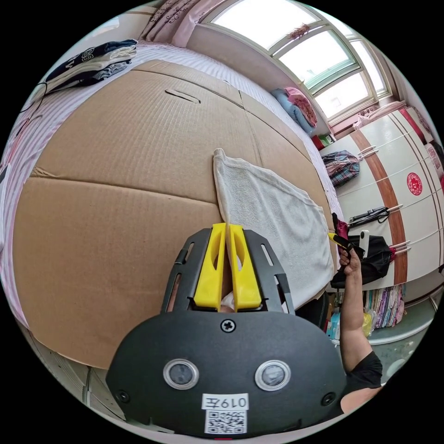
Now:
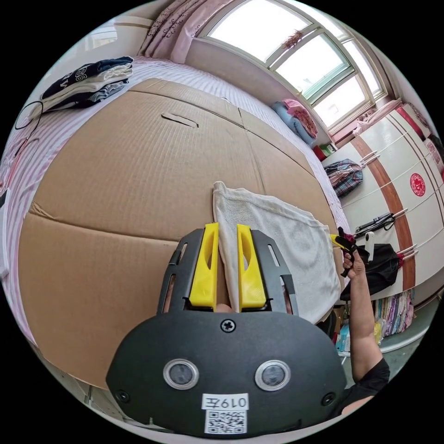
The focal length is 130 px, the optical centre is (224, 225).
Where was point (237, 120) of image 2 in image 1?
[237, 100]
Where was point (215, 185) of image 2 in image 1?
[215, 151]
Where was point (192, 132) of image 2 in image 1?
[194, 106]
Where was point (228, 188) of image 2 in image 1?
[228, 157]
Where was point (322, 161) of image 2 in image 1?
[319, 150]
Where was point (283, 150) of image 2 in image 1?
[281, 133]
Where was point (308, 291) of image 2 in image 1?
[303, 264]
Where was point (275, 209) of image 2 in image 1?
[272, 181]
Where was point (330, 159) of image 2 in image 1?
[328, 149]
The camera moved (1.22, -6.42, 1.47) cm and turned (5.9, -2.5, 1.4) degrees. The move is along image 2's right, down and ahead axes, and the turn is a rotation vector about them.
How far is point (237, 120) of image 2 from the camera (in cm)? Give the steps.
In image 1: (237, 100)
Lens distortion: too large to triangulate
Estimated depth ~ 64.3 cm
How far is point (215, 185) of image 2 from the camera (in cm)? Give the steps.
In image 1: (215, 151)
Lens distortion: too large to triangulate
Estimated depth ~ 34.5 cm
